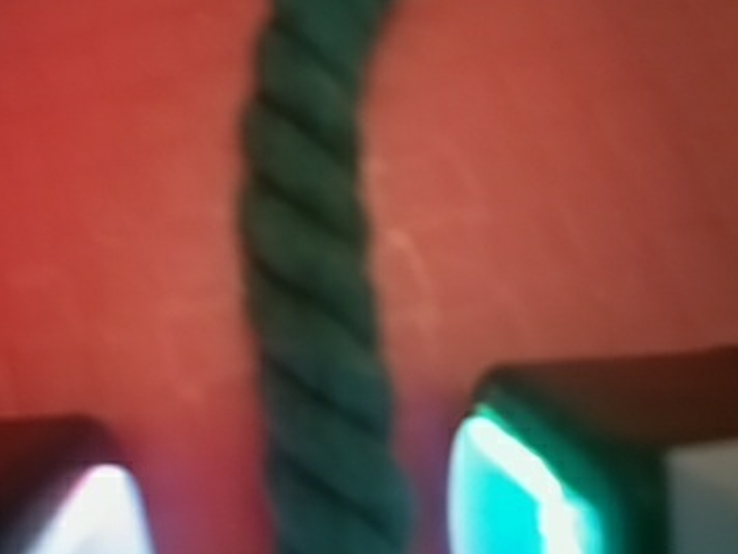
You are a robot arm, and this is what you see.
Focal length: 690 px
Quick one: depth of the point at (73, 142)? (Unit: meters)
Estimated at 0.07 m.
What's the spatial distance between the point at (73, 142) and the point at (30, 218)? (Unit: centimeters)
It's about 1 cm.
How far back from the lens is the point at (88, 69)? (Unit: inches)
Somewhere near 3 in.
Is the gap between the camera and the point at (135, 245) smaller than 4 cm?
no
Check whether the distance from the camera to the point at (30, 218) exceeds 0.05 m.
yes
